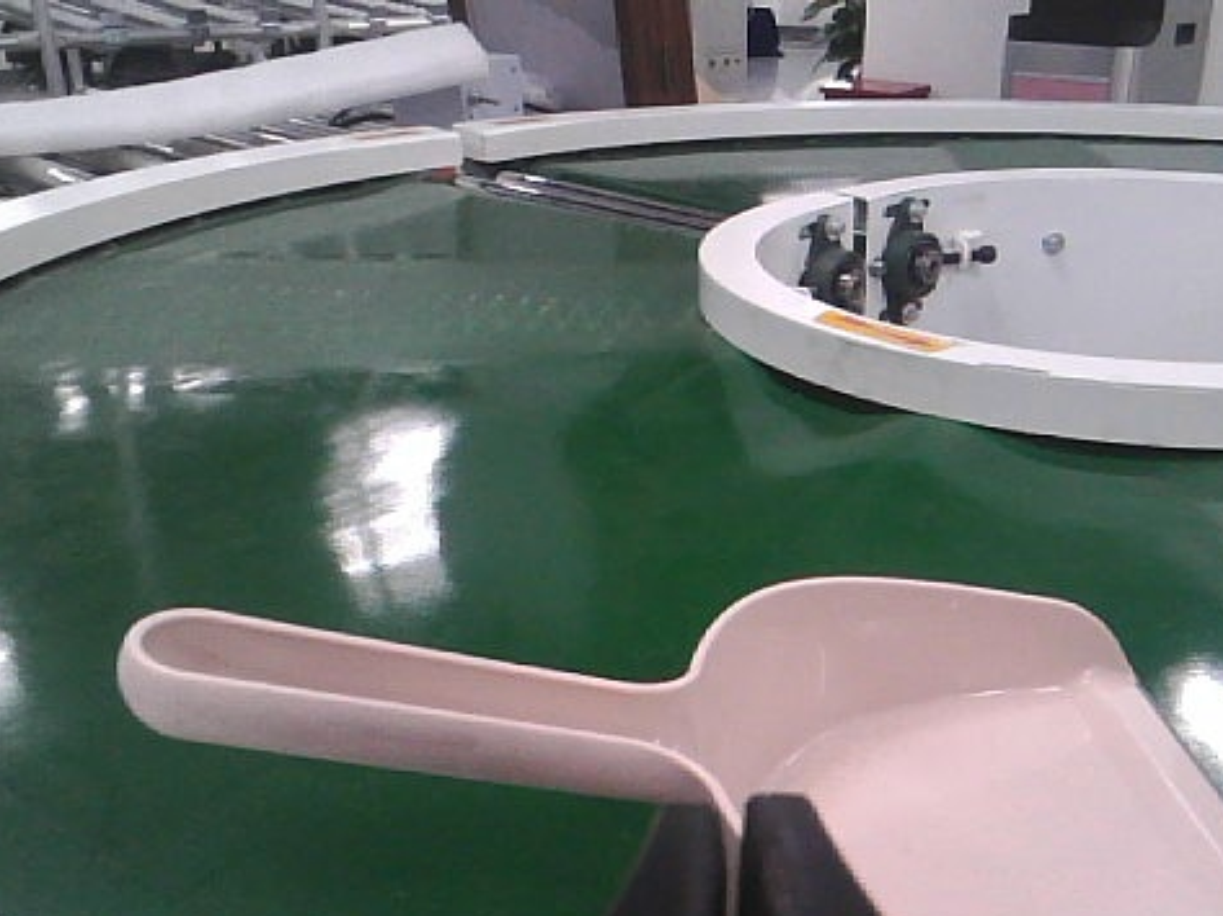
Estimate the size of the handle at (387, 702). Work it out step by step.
Real size ≈ 12.6 cm
Opposite edges: (121, 663), (678, 745)
Size in the image = √((678 - 121)² + (745 - 663)²) = 563 px
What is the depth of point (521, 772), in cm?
27.3
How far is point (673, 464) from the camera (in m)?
0.619
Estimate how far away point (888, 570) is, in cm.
51.8
